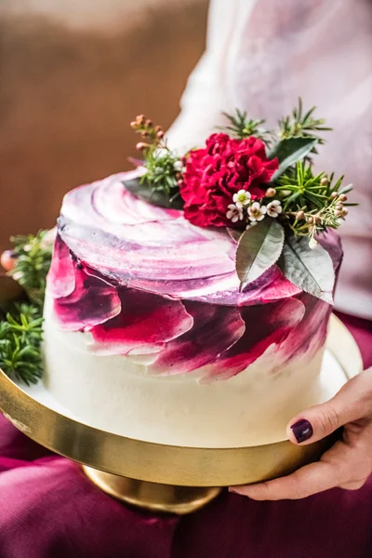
Q1. For this image, determine the depth of the gold pedestal base at (152, 493). [m]
A1. approximately 0.644 metres

Q2. Where along the depth axis is point (187, 124), counting from the camera (m)?
A2. approximately 0.862 metres

Q3. Is point (269, 25) located more distant from the camera compared to point (368, 380)?
A3. yes

